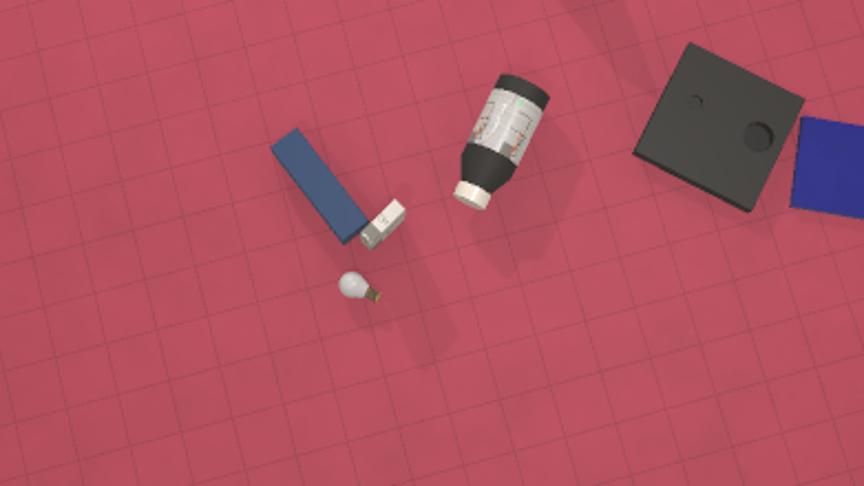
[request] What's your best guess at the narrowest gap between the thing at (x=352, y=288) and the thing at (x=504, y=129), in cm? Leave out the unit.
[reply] 10
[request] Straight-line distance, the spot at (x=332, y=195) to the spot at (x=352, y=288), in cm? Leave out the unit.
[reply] 8
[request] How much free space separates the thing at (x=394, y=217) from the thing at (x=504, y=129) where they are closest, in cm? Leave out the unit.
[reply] 5
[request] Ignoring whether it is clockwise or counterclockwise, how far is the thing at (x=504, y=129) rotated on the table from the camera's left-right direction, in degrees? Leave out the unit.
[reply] 64
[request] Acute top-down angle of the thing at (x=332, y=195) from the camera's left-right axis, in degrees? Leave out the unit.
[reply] 52
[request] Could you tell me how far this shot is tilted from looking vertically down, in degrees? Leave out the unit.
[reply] 7
